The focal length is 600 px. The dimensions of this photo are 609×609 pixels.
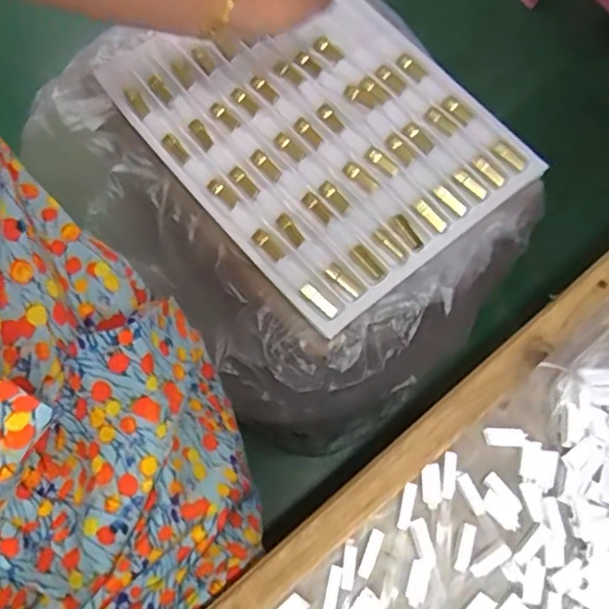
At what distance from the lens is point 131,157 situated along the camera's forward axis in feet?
2.167

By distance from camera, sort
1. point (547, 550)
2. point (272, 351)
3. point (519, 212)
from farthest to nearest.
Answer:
1. point (519, 212)
2. point (272, 351)
3. point (547, 550)

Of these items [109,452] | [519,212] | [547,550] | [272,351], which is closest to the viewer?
[547,550]

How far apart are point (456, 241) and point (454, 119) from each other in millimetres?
151

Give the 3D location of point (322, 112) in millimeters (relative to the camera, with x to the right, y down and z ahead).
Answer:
(20, -214, 668)

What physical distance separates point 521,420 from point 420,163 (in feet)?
1.174

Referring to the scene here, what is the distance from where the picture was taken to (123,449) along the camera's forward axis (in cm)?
40.6

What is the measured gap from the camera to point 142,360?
404 mm

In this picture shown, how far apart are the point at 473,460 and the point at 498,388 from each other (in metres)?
0.047

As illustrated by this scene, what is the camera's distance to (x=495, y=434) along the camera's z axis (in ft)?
1.225

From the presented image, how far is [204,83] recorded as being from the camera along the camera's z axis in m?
0.673

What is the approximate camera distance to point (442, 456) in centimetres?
36.3

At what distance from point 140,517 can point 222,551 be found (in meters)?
0.065

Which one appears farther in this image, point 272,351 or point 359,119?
point 359,119

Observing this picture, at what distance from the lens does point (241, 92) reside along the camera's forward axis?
67.0cm

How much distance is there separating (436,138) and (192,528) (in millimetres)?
482

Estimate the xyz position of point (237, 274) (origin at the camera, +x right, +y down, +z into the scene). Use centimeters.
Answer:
(-7.0, -3.1, 62.5)

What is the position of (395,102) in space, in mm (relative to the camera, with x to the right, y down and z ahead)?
(103, -231, 690)

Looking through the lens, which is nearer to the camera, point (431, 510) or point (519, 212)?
point (431, 510)

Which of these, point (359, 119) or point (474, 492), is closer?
point (474, 492)

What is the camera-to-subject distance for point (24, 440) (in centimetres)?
27.6

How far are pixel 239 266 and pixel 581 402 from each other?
354mm

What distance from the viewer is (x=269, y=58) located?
699 mm
